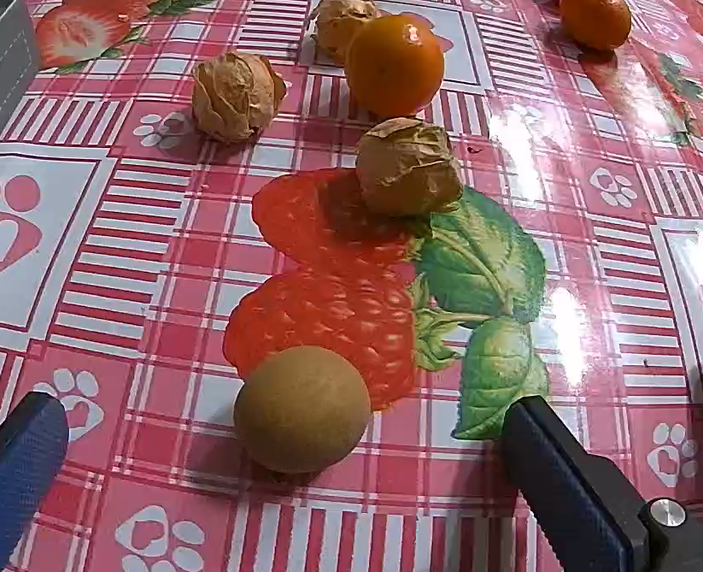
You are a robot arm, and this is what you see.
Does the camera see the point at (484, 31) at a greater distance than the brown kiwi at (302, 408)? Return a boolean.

true

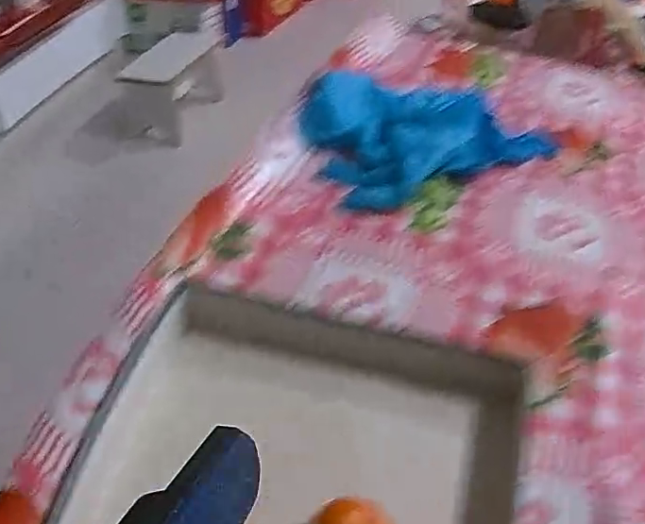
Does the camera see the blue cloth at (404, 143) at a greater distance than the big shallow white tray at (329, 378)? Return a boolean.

true

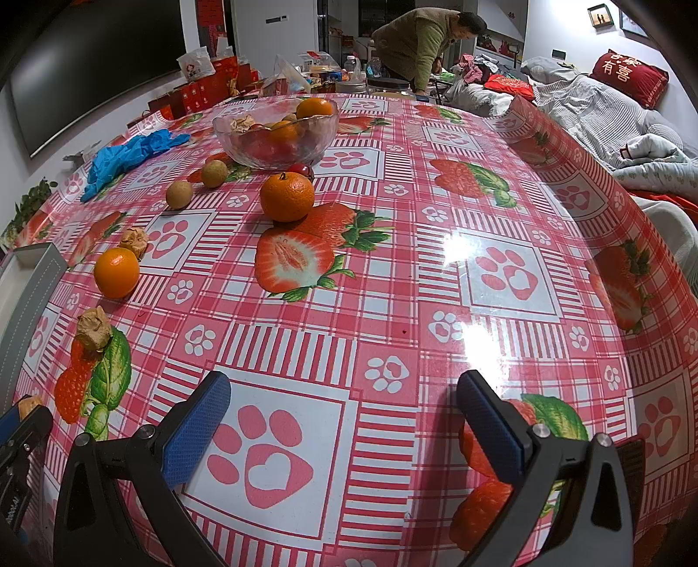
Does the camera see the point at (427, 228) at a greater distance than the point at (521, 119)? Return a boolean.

false

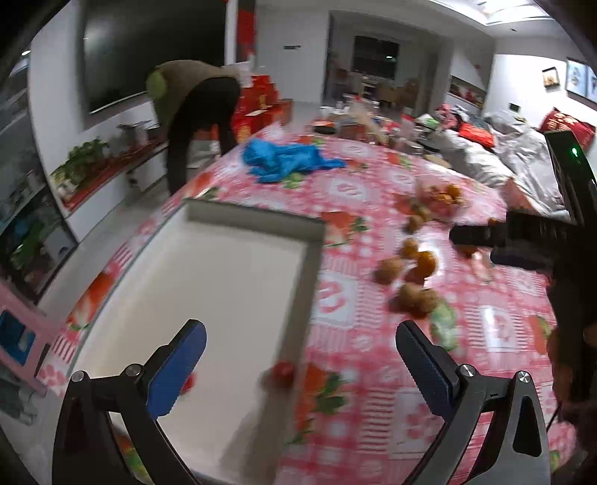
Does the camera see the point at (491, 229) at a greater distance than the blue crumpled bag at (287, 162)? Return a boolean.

false

